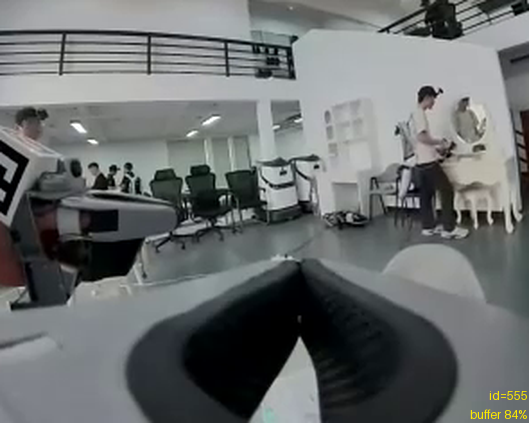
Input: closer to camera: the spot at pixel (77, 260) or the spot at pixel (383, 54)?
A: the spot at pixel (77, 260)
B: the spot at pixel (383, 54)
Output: A: the spot at pixel (77, 260)
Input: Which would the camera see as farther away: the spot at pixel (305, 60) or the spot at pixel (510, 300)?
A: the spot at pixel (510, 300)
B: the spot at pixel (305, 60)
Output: B: the spot at pixel (305, 60)
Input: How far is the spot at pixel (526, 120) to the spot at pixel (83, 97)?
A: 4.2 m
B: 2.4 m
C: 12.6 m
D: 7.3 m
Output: D: 7.3 m
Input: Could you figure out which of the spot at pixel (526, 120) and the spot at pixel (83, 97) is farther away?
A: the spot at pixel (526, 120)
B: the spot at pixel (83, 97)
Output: B: the spot at pixel (83, 97)
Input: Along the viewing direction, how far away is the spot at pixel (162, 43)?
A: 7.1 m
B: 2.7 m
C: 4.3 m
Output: C: 4.3 m
